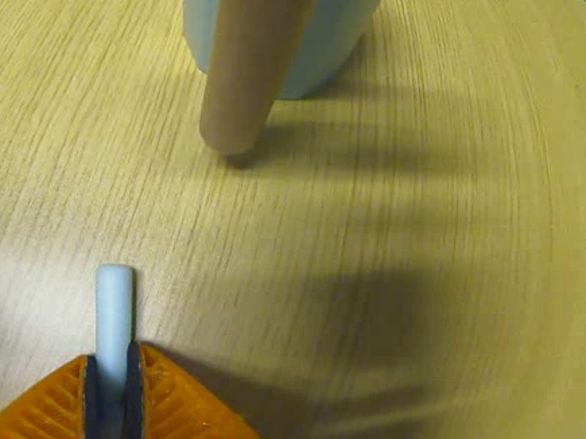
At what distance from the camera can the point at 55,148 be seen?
151mm

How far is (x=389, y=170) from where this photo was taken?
190mm

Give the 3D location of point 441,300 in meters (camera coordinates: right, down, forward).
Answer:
(0.068, 0.040, 0.181)

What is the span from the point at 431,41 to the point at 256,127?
0.154 meters

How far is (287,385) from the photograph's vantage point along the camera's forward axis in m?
0.154

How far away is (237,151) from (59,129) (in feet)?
0.248

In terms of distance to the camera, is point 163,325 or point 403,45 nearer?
point 163,325

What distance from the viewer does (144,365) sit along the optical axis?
12.4 cm

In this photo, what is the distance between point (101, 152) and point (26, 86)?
53mm

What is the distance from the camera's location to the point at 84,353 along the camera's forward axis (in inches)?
5.33

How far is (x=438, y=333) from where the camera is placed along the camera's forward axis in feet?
0.582

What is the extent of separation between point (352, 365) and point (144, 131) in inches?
5.32

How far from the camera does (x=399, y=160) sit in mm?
193

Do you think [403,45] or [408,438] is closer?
[408,438]

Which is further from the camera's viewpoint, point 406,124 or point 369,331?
point 406,124

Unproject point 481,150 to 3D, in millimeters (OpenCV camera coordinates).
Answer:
(103, -36, 210)

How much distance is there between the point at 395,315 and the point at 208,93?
0.397 feet

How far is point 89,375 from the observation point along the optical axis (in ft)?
0.380

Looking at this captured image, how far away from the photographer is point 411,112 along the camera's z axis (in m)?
0.204

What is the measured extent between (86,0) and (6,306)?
0.173m

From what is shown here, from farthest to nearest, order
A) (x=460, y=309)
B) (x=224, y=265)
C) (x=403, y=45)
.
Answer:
(x=403, y=45)
(x=460, y=309)
(x=224, y=265)

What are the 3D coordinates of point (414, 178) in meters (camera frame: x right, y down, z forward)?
(0.057, -0.019, 0.192)

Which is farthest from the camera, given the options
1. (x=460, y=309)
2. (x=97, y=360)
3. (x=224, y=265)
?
(x=460, y=309)
